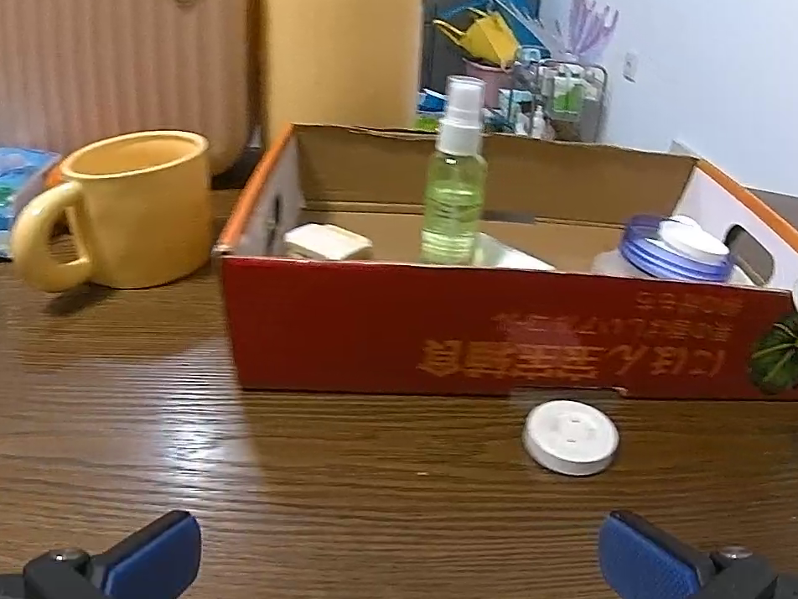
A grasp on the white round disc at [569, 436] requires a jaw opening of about 4.1 cm.
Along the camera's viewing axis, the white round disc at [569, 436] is 26.6 cm out.
